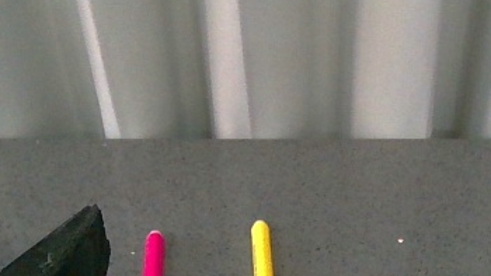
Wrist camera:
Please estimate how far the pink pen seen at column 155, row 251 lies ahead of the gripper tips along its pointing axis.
10.7 inches
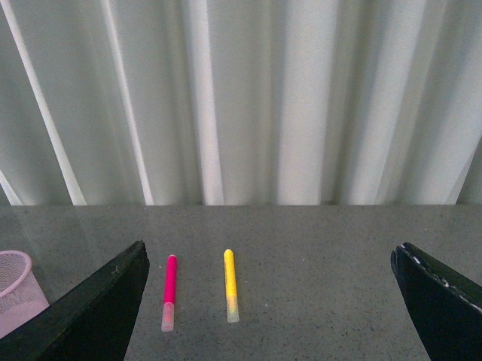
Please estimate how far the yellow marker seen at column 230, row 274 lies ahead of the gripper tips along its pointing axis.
10.0 inches
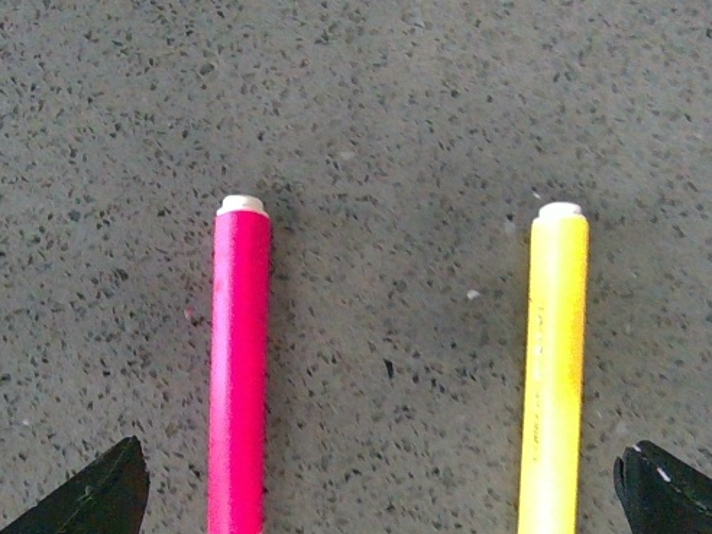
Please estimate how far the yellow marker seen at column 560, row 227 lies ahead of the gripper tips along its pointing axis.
3.0 inches
